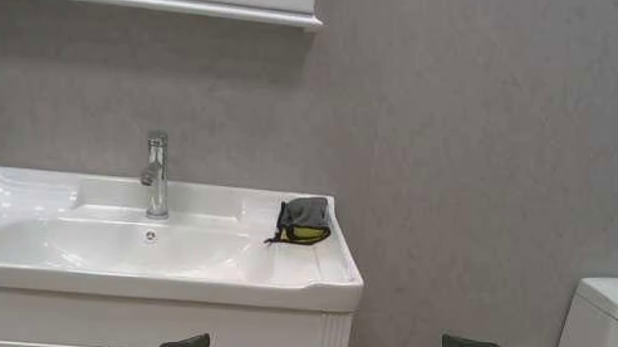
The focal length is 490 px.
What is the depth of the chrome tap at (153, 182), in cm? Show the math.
True size ≈ 19.0 cm
Endpoints: (153, 132), (154, 218)
Size in pixels = √((154 − 153)² + (218 − 132)²) = 86 px
Depth = focal length × true size ÷ size in pixels = 490 × 19.0 ÷ 86 = 108.3 cm
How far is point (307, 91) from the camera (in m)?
1.10
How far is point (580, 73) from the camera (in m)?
1.12
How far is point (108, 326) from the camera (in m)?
0.75
